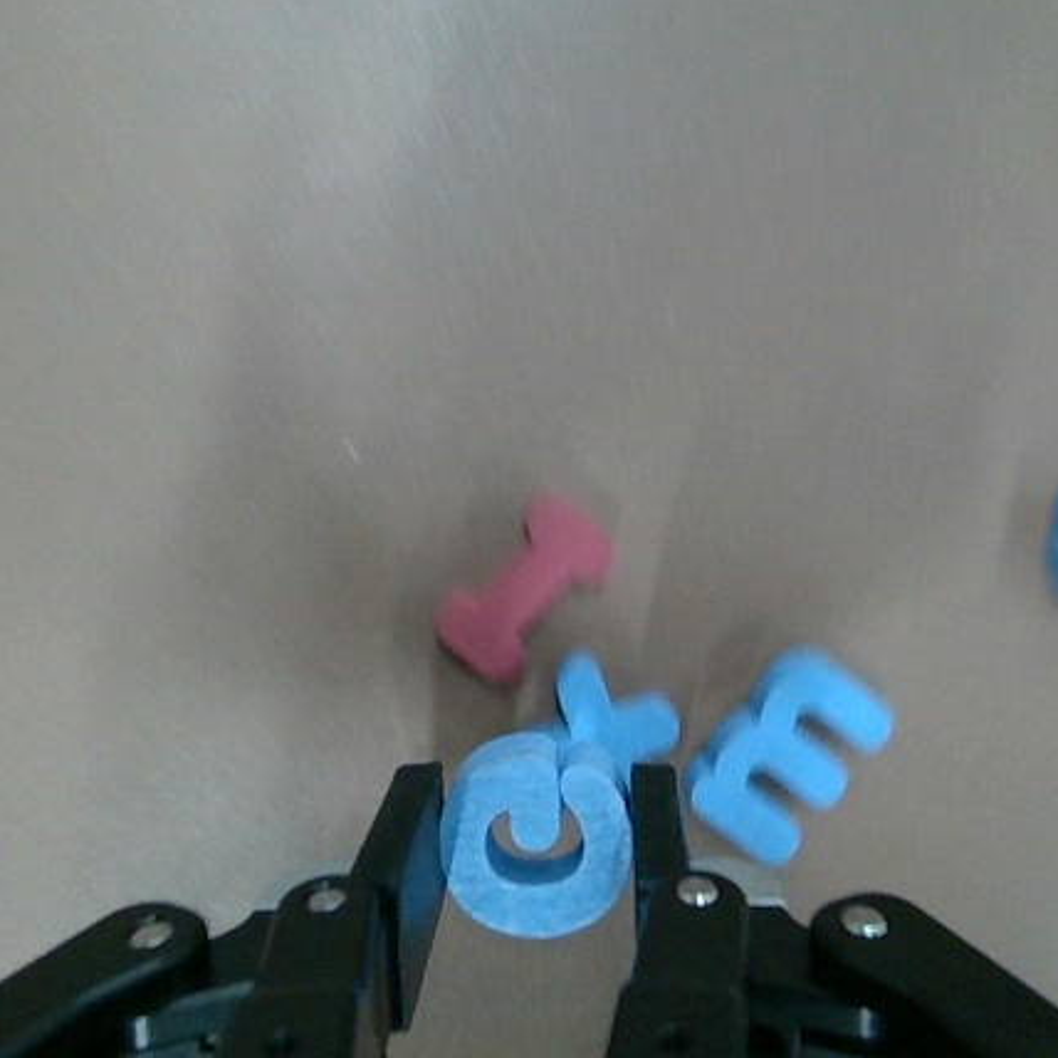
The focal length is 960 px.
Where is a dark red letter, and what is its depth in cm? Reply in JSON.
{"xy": [522, 589], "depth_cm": 16.6}
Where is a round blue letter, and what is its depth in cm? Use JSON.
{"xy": [545, 863], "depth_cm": 14.9}
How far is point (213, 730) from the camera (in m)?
0.170
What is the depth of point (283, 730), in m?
0.172
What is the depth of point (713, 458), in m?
0.177
